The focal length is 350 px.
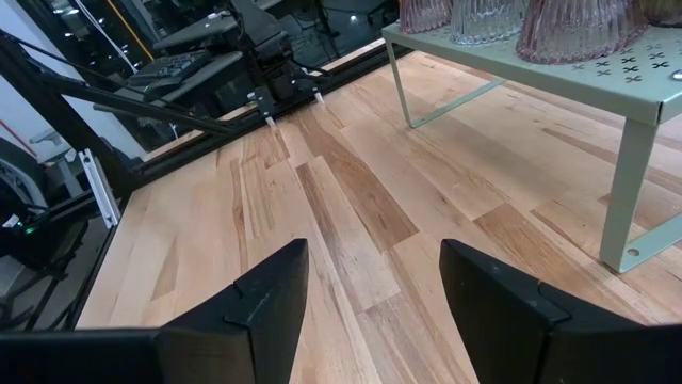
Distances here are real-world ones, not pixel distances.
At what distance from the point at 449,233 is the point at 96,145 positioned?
0.637 metres

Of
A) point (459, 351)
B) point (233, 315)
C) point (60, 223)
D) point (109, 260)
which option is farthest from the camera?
point (60, 223)

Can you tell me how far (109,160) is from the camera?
25.35 inches

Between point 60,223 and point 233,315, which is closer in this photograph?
point 233,315

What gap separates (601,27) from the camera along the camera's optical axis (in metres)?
0.194

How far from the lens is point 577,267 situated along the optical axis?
251mm

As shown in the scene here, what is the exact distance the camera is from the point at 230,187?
552 mm

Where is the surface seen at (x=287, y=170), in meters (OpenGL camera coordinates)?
(-0.090, 0.033, -0.524)

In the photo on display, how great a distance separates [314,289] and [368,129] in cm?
28.4

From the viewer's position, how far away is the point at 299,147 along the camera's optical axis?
0.568 m

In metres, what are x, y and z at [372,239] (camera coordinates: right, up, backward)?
(0.026, -0.047, -0.348)

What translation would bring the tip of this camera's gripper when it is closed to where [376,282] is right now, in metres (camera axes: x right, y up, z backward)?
(0.016, -0.061, -0.196)

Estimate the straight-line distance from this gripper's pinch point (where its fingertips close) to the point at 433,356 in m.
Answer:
0.170

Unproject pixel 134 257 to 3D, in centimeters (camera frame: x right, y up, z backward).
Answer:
(-30.5, -9.4, -49.3)

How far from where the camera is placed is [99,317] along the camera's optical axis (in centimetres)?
41.4

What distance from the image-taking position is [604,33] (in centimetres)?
19.4

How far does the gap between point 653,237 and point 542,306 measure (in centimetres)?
26.0

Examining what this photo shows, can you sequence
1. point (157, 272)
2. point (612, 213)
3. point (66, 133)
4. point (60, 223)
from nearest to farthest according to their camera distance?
point (612, 213) → point (157, 272) → point (66, 133) → point (60, 223)

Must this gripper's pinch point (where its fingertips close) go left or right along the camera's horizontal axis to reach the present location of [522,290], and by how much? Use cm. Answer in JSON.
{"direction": "right", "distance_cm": 2.5}

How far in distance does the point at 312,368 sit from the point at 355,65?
0.631 m

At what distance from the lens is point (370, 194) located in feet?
1.324

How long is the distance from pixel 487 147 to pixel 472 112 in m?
0.087

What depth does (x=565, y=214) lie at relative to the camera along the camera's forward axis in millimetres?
288

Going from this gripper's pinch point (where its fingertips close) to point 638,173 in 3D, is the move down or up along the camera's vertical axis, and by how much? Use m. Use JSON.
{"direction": "up", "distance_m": 0.028}

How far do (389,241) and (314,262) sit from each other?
0.079 m

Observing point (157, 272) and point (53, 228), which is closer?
point (157, 272)

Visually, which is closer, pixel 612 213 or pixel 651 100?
pixel 651 100
